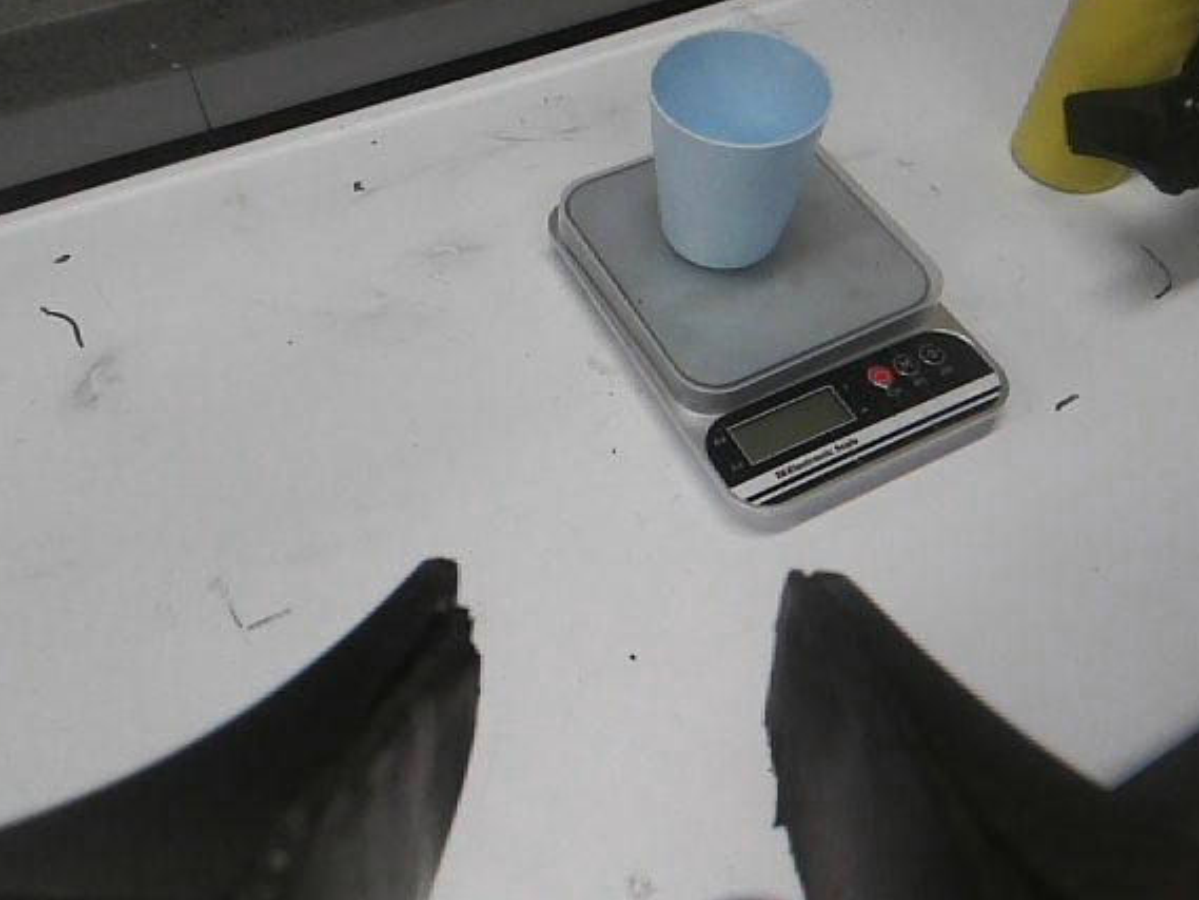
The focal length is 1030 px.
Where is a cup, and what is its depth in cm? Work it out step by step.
Pixel: (740, 98)
Endpoints: (740, 30), (740, 266)
Size in pixels = 266 - 30 = 236 px
Physical size ~ 10.0 cm
Depth = focal length * physical size / size in pixels = 1030 * 10.0 / 236 = 43.6 cm
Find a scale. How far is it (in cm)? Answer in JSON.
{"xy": [816, 374], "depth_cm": 46.2}
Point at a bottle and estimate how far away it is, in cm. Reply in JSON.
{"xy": [1143, 3], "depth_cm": 48.1}
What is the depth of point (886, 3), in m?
0.68
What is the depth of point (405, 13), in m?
0.56
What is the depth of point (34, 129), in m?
0.51
